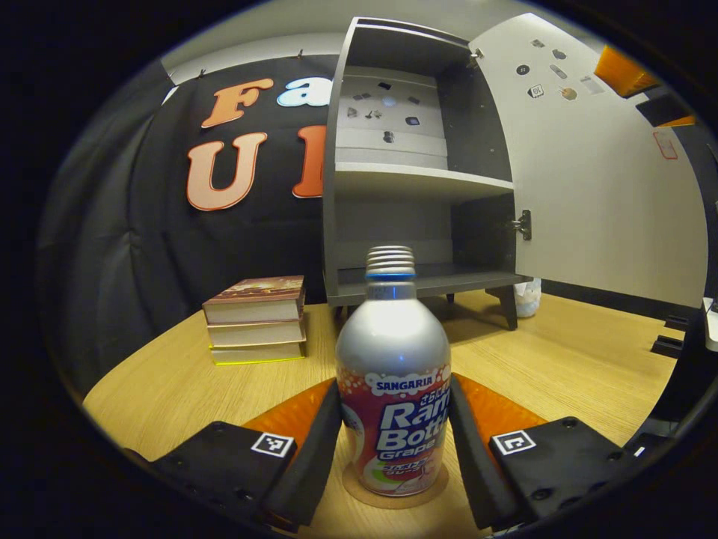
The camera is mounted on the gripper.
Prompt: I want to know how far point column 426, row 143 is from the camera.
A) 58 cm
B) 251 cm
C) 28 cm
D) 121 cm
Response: A

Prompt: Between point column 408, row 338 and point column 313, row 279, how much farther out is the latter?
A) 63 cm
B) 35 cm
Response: A

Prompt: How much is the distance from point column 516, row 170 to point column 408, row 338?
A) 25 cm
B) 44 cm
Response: B

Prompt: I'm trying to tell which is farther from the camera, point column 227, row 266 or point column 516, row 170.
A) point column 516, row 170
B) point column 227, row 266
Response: B

